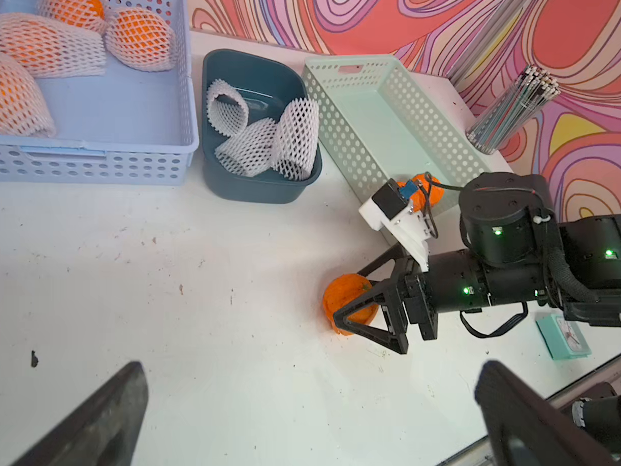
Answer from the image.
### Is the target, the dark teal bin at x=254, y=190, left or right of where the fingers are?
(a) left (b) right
a

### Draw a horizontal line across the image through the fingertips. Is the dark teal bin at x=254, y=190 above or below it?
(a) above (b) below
a

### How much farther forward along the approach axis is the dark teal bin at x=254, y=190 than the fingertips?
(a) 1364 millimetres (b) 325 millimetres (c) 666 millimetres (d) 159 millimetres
b

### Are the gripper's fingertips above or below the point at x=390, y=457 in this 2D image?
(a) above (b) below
a

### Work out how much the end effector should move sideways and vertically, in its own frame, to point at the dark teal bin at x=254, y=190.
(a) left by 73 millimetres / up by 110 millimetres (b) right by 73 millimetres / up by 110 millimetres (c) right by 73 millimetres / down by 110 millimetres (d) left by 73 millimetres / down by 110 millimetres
d

